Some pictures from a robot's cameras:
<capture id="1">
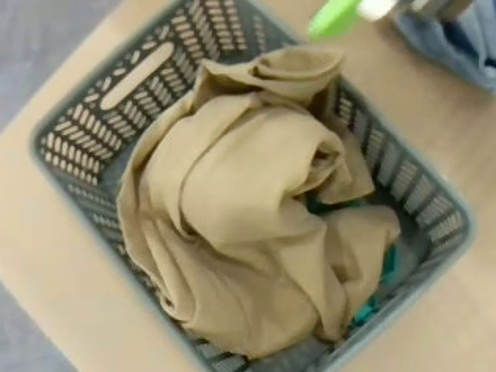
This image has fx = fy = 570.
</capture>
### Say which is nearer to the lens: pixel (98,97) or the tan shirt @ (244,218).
The tan shirt @ (244,218)

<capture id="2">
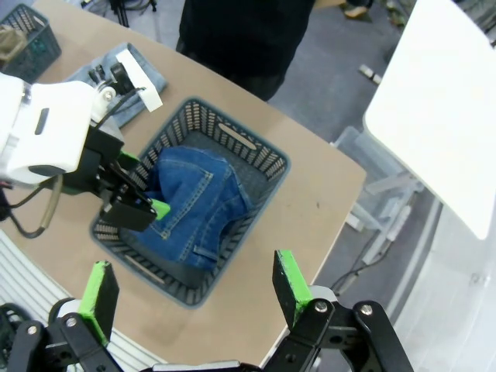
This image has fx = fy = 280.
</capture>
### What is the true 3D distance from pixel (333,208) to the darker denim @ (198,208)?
312 millimeters

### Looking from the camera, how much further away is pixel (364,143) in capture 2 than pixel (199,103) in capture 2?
1010 millimeters

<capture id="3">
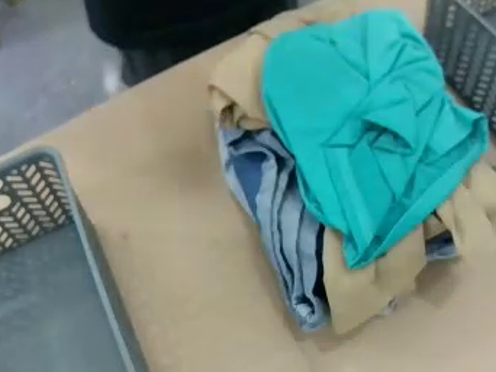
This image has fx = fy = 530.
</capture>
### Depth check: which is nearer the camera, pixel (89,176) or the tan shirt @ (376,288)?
The tan shirt @ (376,288)

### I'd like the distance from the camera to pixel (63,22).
2037 millimeters

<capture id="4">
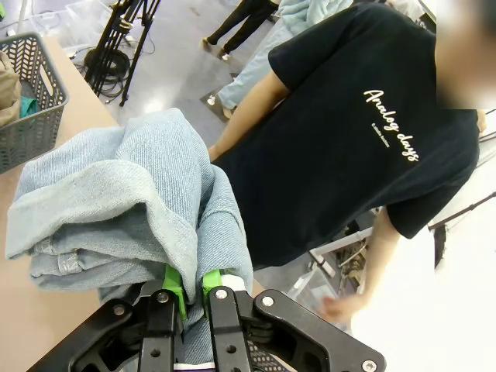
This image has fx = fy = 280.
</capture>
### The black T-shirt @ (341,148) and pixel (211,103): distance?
1873 millimeters

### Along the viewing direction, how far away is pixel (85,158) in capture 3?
598 millimeters

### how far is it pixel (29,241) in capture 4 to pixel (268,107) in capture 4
576 millimeters

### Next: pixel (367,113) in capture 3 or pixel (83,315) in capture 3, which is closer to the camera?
Pixel (367,113) in capture 3

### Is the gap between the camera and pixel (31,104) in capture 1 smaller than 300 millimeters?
Nope

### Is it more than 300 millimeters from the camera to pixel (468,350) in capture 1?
Yep

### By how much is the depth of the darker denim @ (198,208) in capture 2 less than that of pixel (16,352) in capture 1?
1030 millimeters

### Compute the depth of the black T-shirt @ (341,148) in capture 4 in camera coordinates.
484 millimeters

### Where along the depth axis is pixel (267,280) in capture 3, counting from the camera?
508 millimeters

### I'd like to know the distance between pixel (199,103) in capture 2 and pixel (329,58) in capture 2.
1611 millimeters

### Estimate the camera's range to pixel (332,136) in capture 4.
486 millimeters

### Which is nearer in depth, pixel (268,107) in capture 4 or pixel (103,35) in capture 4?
Pixel (268,107) in capture 4

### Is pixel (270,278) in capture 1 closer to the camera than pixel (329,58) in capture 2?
Yep

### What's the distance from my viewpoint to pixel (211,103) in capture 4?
2187 millimeters

